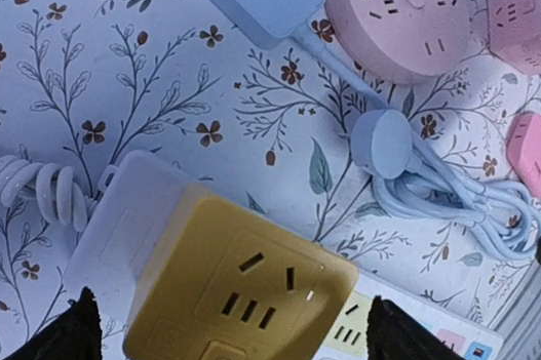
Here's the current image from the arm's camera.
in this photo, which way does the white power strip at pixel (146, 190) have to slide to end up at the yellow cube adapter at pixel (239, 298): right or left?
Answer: Right
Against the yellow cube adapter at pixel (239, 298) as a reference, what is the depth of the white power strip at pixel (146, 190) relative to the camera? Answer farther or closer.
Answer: Farther
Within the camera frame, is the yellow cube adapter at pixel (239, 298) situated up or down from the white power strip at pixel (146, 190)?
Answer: Down
